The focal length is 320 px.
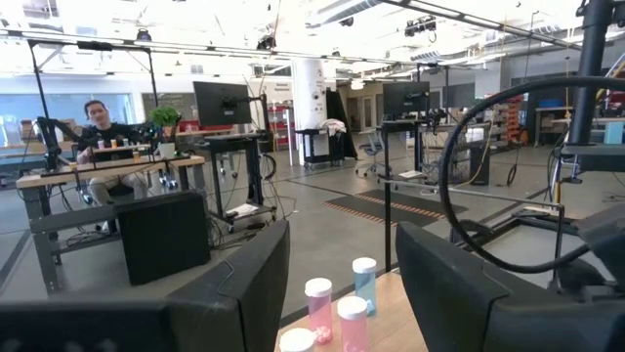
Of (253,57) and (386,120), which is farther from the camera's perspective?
(253,57)

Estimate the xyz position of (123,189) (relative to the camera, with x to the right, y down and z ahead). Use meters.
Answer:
(-1.773, 0.092, 2.910)

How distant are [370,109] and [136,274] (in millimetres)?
3891

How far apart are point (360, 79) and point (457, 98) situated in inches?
60.21

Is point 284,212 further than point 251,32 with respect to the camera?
No

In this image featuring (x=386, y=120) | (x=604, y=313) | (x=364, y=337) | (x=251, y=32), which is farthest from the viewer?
(x=251, y=32)

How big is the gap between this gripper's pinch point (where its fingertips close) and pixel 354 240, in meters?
2.477

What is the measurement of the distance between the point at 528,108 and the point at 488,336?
18.231 feet

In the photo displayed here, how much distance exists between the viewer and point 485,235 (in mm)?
594

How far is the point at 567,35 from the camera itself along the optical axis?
4.405 metres

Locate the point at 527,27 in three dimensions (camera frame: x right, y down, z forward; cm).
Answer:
(292.8, -208.1, 430.9)

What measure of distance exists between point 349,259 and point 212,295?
2.270 meters

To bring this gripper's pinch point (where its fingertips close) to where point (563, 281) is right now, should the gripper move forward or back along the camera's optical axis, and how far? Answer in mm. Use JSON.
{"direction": "forward", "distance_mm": 129}

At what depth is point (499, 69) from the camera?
4.701 metres

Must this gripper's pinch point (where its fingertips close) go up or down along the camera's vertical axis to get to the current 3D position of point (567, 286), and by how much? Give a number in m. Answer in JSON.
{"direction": "down", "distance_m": 0.061}

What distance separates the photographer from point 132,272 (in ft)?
7.330

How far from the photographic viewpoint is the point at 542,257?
1.623 feet

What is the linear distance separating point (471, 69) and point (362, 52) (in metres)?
1.688

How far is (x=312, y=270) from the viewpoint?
2.164 metres

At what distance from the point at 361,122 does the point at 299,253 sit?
3099 millimetres

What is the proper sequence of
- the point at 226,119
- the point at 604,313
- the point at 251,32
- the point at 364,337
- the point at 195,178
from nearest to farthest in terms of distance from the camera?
the point at 604,313 → the point at 364,337 → the point at 226,119 → the point at 195,178 → the point at 251,32

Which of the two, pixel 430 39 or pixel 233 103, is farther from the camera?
pixel 430 39

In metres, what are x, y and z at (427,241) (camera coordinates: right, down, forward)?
(0.031, 0.017, 0.087)

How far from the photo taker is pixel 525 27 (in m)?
4.310

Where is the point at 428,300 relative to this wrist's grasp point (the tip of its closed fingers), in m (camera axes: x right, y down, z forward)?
(0.020, 0.013, -0.027)

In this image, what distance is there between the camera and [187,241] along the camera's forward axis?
2414 millimetres

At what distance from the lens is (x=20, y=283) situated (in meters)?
2.451
